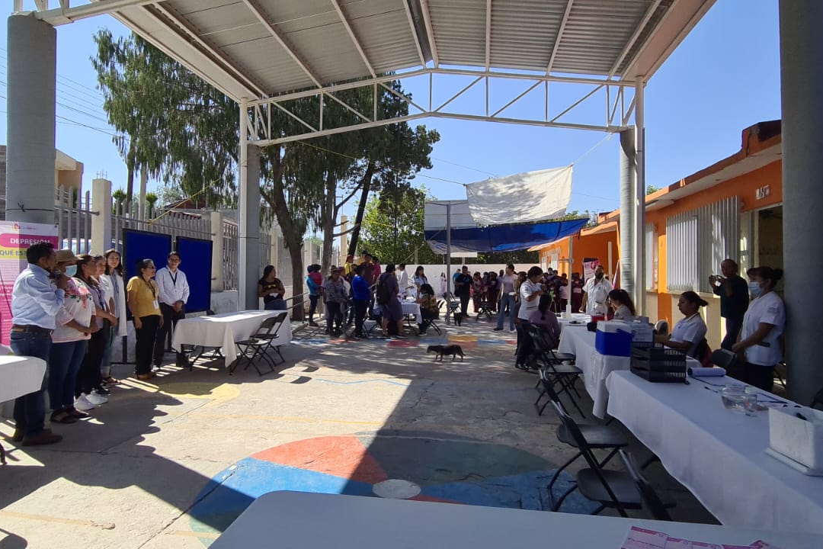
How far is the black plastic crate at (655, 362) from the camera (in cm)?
368.8
